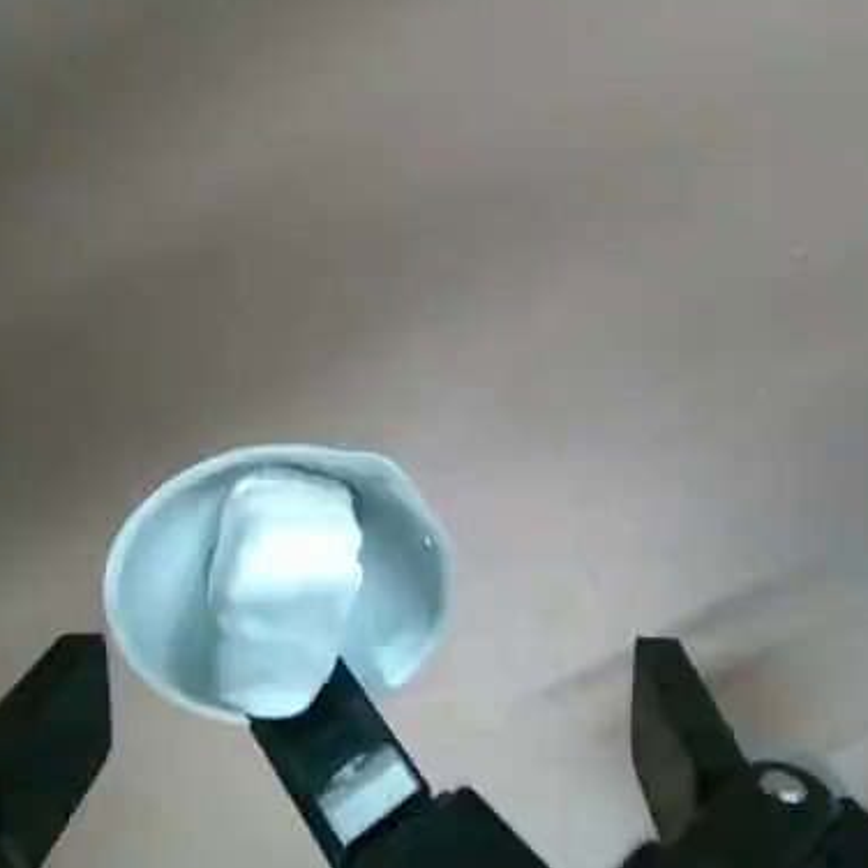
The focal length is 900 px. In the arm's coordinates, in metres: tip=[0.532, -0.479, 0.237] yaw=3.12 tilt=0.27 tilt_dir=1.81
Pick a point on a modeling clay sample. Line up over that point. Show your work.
Modeling clay sample: at (285, 585)
Where the gripper would land: (374, 475)
Gap right in the picture ≈ -0.020 m
Gap up in the picture ≈ -0.012 m
Picture right, in the arm's axes = (cos(yaw), sin(yaw)) = (cos(3.12), sin(3.12)) = (-1.000, 0.022)
Picture up, in the arm's axes = (-sin(yaw), cos(yaw)) = (-0.022, -1.000)
Move = gap right * picture right + gap up * picture up = -0.020 * (-1.000, 0.022) + (-0.012) * (-0.022, -1.000) = (0.020, 0.012) m
New position = tip + move = (0.532, -0.479) + (0.020, 0.012) = (0.552, -0.467) m
Distance to move = sqrt(0.020^2 + 0.012^2) = 0.023 m
Lined up before the move (within 0.02 m)? 0.023 >= 0.02, so no
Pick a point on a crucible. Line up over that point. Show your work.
Crucible: at (155, 594)
Where the gripper would land: (374, 475)
Gap right in the picture ≈ -0.050 m
Gap up in the picture ≈ -0.019 m
Picture right, in the arm's axes = (cos(yaw), sin(yaw)) = (cos(3.12), sin(3.12)) = (-1.000, 0.022)
Picture up, in the arm's axes = (-sin(yaw), cos(yaw)) = (-0.022, -1.000)
Move = gap right * picture right + gap up * picture up = -0.050 * (-1.000, 0.022) + (-0.019) * (-0.022, -1.000) = (0.050, 0.018) m
New position = tip + move = (0.532, -0.479) + (0.050, 0.018) = (0.582, -0.461) m
Distance to move = sqrt(0.050^2 + 0.018^2) = 0.053 m
Lined up before the move (within 0.02 m)? 0.053 >= 0.02, so no
